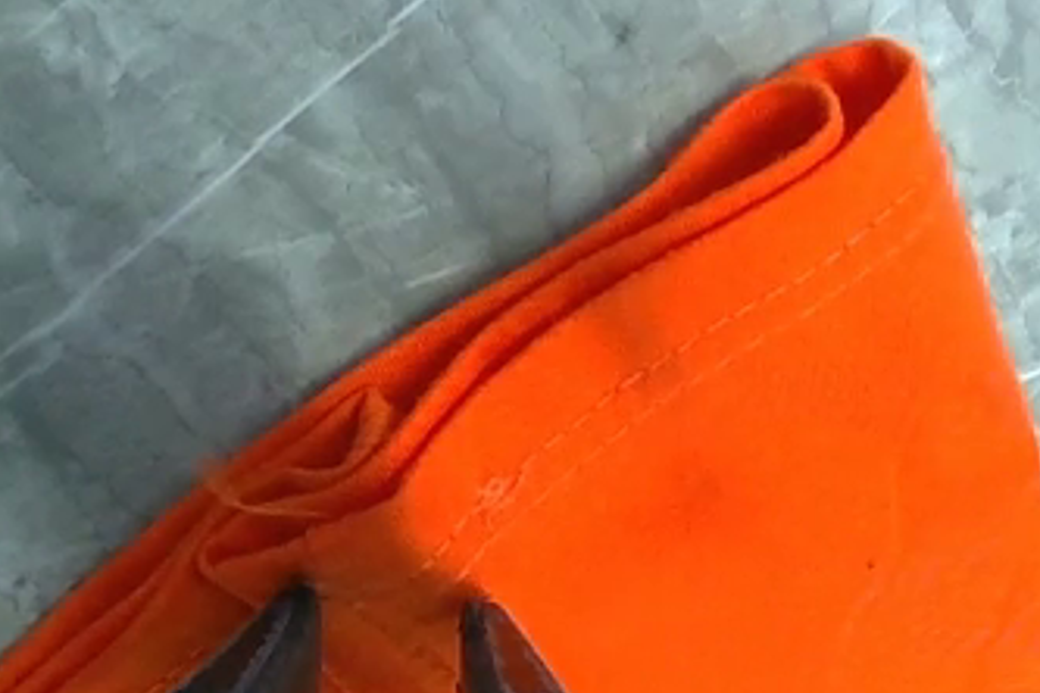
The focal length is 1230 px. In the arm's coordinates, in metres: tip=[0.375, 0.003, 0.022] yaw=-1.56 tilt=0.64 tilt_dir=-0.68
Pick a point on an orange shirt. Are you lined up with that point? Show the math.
Orange shirt: at (816, 507)
Where the gripper would land if lowered vertically: (371, 604)
Offset right in the picture: about 0.068 m
Offset up in the picture: about 0.003 m
Picture right, in the arm's axes = (cos(yaw), sin(yaw)) = (cos(-1.56), sin(-1.56)) = (0.011, -1.000)
Picture up, in the arm's axes = (-sin(yaw), cos(yaw)) = (1.000, 0.011)
Move = offset right * picture right + offset up * picture up = 0.068 * (0.011, -1.000) + 0.003 * (1.000, 0.011) = (0.004, -0.068) m
New position = tip + move = (0.375, 0.003) + (0.004, -0.068) = (0.379, -0.065) m
Length of the move = sqrt(0.004^2 + (-0.068)^2) = 0.068 m
Lined up (within 0.02 m)? 0.068 >= 0.02, so no
